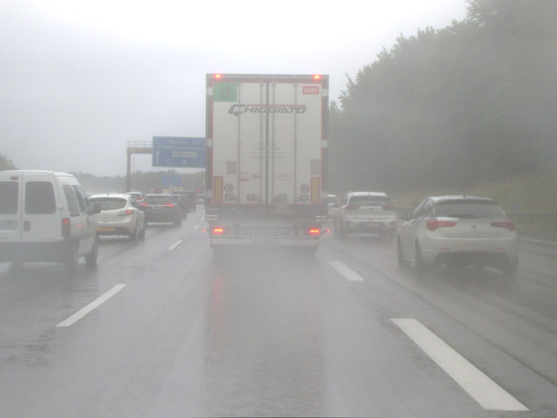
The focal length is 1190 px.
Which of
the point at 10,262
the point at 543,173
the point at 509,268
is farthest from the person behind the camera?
the point at 543,173

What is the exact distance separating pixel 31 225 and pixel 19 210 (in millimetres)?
333

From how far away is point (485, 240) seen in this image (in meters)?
19.9

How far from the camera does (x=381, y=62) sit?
2486cm

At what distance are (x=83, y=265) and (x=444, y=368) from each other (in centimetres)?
1221

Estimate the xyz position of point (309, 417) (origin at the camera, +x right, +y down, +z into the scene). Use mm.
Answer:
(641, 4324, 24917)

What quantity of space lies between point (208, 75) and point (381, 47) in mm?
3643

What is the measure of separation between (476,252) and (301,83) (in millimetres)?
6846

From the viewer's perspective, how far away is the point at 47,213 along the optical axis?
2124 cm

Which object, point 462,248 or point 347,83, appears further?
point 347,83

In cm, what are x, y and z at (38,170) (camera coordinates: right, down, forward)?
(-426, -69, 2119)

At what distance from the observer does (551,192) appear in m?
66.0

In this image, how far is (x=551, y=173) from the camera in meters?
64.0

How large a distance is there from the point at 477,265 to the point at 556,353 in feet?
27.7

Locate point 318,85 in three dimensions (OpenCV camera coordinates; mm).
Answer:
(831, -2572, 25000)

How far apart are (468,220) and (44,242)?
7447 millimetres

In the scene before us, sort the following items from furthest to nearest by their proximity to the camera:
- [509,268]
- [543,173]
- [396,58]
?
[543,173], [396,58], [509,268]

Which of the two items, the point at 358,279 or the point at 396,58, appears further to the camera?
the point at 396,58

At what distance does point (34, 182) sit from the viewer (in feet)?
69.7

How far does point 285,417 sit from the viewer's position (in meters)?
24.9

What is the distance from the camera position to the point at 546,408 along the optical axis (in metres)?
8.54

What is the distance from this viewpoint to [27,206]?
21.1 meters

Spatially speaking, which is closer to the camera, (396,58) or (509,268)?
(509,268)
